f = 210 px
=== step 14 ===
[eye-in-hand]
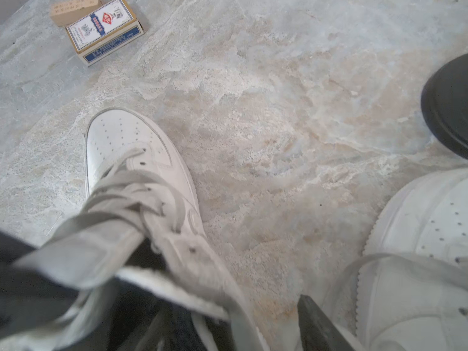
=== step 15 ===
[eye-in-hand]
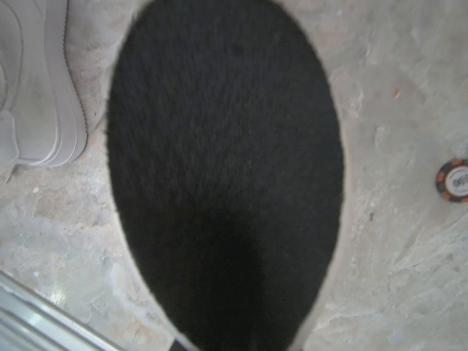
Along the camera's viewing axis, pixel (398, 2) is 8.6 inches out.
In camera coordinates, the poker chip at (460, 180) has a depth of 8.3 inches.
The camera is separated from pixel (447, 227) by 8.4 inches.
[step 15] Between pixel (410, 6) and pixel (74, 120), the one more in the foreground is pixel (410, 6).
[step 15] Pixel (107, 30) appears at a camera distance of 10.4 inches.
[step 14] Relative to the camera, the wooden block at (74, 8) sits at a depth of 13.0 inches.
